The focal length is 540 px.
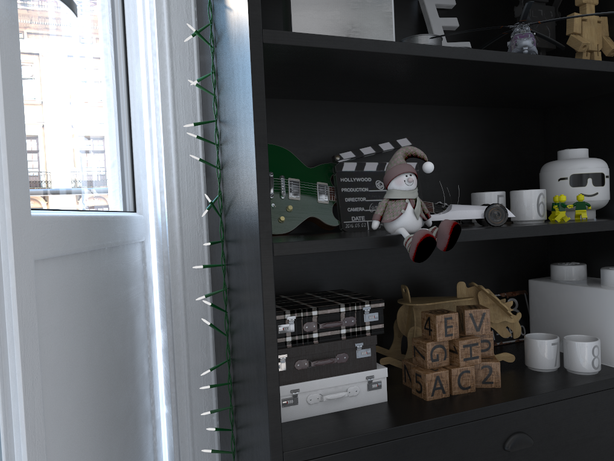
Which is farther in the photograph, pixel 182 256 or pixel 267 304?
pixel 182 256

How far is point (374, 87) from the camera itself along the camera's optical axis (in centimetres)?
106

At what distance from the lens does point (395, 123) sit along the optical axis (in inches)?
48.3

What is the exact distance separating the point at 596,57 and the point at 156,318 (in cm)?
114

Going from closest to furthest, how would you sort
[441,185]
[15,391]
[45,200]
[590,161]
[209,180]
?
[15,391]
[45,200]
[209,180]
[590,161]
[441,185]

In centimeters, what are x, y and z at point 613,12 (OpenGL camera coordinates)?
(57, 40, -99)

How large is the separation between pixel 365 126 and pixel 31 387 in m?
0.84

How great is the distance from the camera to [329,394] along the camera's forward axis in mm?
906

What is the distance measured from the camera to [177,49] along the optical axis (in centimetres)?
106

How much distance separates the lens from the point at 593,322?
113 cm

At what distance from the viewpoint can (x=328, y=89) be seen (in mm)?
1051

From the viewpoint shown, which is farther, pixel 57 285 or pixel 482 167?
pixel 482 167

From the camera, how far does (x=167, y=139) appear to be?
1.06m

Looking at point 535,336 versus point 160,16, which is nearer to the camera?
point 160,16

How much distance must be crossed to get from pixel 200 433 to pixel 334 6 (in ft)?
2.77

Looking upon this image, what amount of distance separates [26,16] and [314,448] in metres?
0.71

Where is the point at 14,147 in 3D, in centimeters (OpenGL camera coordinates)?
(-33, 9, -60)

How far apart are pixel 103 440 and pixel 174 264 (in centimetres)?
35

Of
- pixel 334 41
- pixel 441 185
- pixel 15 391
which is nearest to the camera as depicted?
pixel 15 391

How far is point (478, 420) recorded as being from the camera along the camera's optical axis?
906 mm

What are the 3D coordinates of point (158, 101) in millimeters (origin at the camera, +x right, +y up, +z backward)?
(-298, 259, -1076)

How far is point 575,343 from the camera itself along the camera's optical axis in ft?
3.46

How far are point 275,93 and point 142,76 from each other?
1.10 ft
